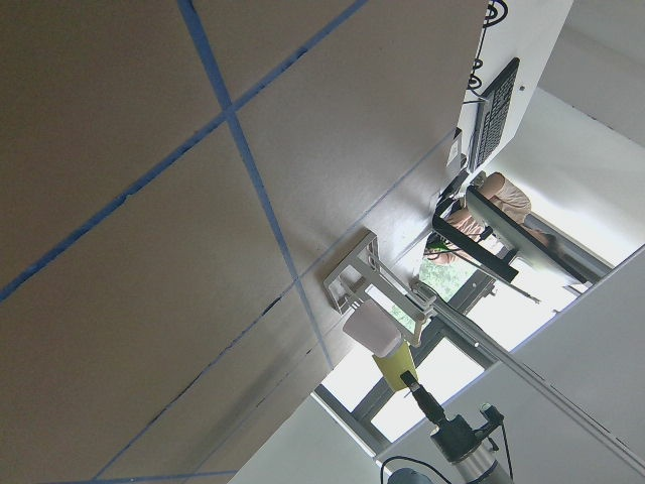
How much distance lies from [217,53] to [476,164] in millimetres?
1309

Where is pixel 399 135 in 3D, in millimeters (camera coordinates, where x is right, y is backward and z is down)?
(109, -669, -156)

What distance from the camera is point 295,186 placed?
537 mm

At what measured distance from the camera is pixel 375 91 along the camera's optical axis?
53.4cm

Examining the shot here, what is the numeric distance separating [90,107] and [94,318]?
209 millimetres

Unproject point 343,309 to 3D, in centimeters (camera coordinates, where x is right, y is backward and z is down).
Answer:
(4.4, -103.0, 14.1)

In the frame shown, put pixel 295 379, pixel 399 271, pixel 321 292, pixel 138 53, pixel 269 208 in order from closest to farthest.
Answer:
pixel 138 53, pixel 269 208, pixel 321 292, pixel 295 379, pixel 399 271

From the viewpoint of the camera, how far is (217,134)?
0.383 metres

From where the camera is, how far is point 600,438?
1.289 metres

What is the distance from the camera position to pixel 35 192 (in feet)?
0.960

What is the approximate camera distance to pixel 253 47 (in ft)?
1.154

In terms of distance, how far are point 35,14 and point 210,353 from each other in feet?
1.656

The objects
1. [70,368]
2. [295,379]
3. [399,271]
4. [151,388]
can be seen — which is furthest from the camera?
[399,271]

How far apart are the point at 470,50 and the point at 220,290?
47.9 centimetres

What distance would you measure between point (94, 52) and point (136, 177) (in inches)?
4.04

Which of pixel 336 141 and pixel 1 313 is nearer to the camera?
pixel 1 313

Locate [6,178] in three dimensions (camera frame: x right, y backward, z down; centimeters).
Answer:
(-18.4, -27.2, -3.8)

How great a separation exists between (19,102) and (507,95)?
1.270m

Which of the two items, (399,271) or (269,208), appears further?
(399,271)

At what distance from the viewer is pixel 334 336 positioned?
3.852ft

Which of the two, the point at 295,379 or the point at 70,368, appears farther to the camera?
the point at 295,379

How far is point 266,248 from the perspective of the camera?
58.3cm

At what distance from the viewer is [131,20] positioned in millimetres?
268
